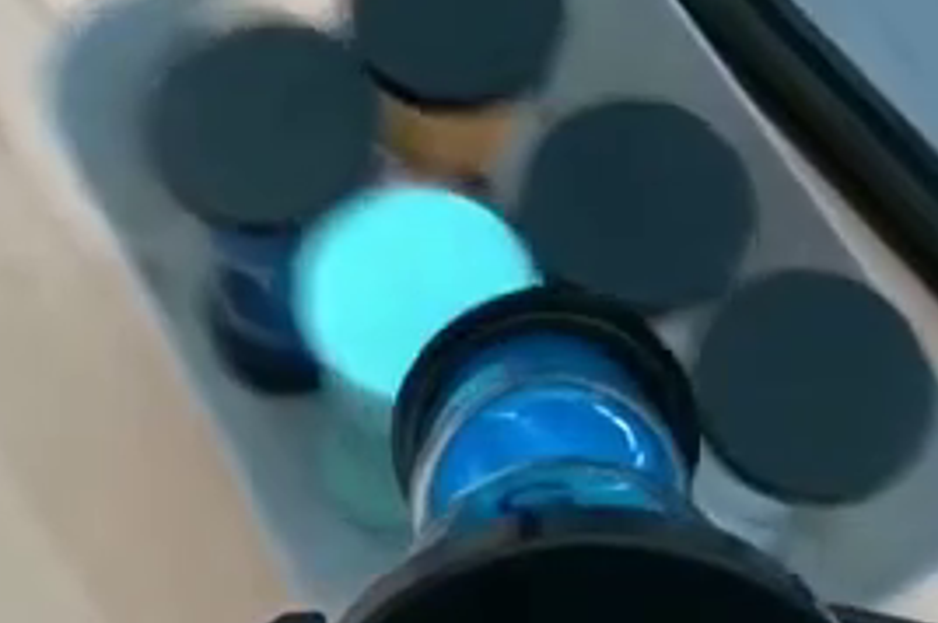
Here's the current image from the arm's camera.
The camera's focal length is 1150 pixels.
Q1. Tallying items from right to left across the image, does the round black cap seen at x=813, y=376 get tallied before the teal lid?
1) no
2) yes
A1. 2)

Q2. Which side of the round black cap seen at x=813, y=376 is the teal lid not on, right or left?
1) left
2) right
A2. 2)

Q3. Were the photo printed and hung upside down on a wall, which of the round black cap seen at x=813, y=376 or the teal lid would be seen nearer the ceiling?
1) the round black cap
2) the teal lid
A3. 1)

